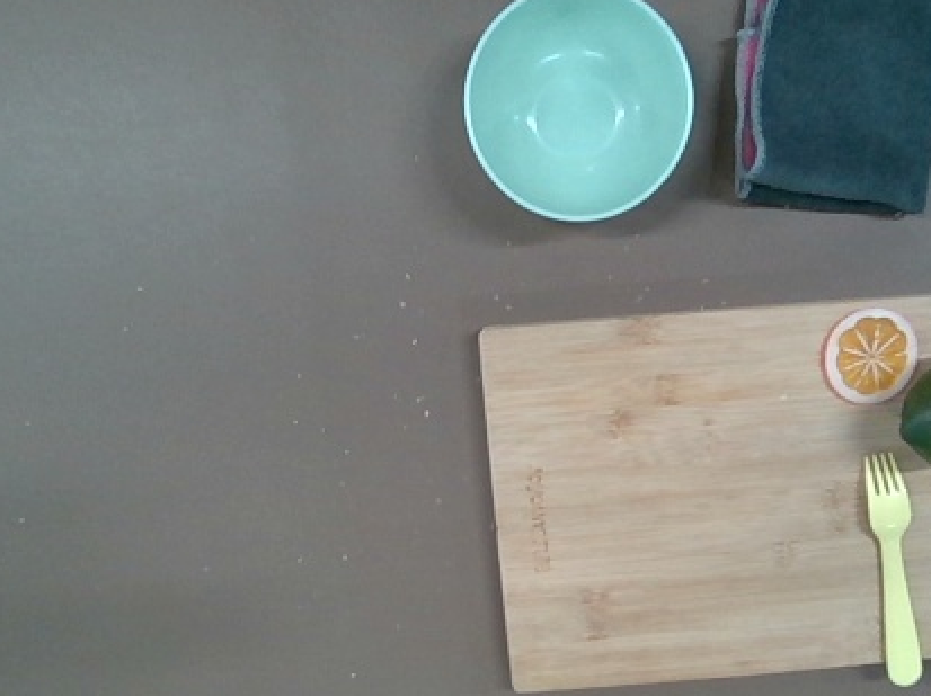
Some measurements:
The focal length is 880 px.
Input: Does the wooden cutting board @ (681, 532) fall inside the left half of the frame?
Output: No
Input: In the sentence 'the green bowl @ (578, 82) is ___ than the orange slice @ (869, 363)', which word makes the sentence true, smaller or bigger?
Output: Bigger
